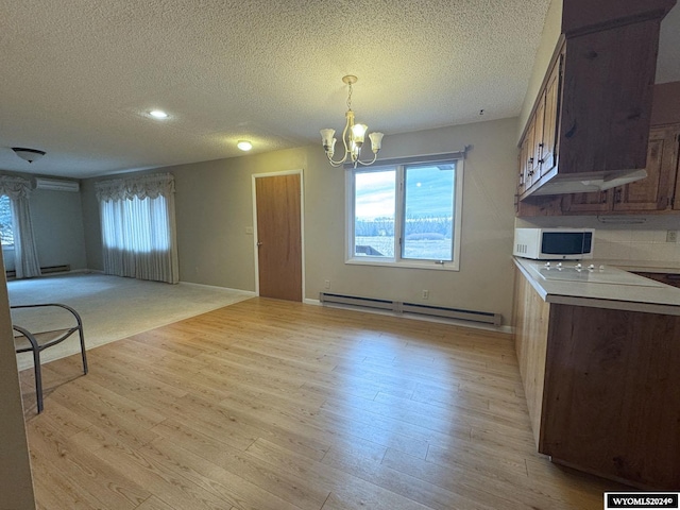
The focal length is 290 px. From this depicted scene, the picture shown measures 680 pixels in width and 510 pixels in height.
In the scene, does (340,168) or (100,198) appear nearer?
(340,168)

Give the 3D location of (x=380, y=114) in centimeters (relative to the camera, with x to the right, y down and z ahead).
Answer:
(43, -147, 306)

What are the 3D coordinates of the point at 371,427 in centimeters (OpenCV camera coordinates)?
(19, 104, 177)

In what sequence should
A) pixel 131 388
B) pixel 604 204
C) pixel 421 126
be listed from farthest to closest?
pixel 421 126
pixel 604 204
pixel 131 388

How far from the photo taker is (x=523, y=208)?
3.03m

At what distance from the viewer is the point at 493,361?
8.47 feet

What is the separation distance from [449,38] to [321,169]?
2508 millimetres

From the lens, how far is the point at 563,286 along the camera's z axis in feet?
5.16

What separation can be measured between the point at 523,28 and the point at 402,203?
6.99 feet

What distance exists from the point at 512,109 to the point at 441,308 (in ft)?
7.40

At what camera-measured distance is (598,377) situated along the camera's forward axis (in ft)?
4.51

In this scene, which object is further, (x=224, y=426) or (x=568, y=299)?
(x=224, y=426)

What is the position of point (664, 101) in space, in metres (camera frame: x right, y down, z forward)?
(2.83, -1.34, 2.56)

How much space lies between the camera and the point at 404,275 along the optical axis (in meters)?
3.78

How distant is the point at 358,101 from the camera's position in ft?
9.02

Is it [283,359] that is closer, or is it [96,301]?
[283,359]

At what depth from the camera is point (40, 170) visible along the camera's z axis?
6020 mm

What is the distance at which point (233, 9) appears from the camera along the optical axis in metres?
1.60

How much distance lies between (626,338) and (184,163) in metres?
6.17

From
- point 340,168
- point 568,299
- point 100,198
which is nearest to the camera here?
point 568,299

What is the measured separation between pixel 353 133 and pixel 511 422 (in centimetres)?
233

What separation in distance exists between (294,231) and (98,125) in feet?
8.55

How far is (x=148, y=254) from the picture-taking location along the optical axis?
6.02 meters
